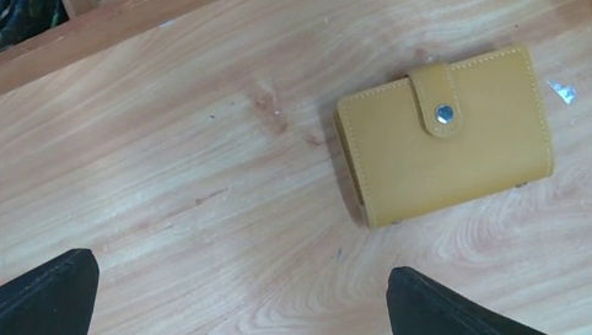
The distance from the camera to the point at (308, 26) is 12.3 inches.
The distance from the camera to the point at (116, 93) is 12.2 inches.
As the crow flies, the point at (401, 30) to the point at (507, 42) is 2.4 inches.
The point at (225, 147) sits 12.3 inches from the camera.
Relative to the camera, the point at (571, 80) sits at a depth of 12.6 inches.
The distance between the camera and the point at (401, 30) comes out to 12.4 inches.
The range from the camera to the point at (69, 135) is 12.2 inches.
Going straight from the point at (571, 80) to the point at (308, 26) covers 5.9 inches.
